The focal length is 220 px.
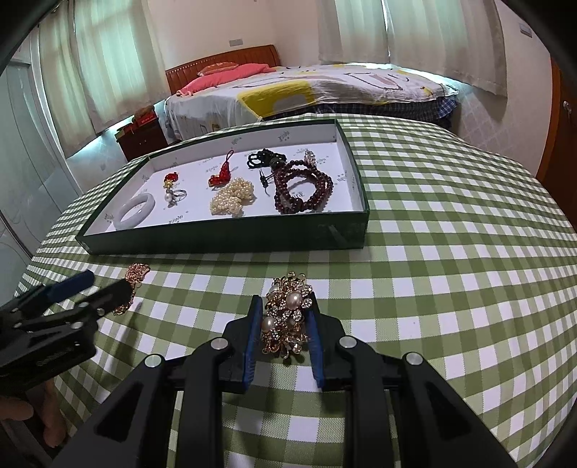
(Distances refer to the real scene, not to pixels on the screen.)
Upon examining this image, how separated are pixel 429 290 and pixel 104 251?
0.311 m

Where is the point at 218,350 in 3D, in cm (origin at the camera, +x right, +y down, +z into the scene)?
(-2.3, 3.7, 7.1)

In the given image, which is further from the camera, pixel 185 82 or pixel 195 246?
pixel 185 82

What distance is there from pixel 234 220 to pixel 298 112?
0.516m

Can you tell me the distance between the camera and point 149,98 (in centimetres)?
154.1

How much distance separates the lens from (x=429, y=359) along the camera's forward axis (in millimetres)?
89

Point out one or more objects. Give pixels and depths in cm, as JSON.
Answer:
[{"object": "stiff pearl brooch", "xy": [287, 317], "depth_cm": 10.3}, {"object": "table", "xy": [451, 288], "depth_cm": 11.3}]

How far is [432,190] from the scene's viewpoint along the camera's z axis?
0.181 m

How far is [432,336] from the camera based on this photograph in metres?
0.097

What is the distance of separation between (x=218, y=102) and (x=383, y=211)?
590mm

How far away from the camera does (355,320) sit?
0.116 m

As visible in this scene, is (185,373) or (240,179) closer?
(185,373)

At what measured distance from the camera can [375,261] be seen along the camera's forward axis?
140 millimetres

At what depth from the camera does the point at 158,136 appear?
1.647 metres

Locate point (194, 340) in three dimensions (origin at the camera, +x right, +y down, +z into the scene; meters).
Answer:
(-0.055, 0.058, 0.122)

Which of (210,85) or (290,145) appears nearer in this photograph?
(290,145)

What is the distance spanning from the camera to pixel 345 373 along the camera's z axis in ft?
0.207

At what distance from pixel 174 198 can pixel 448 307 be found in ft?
0.927
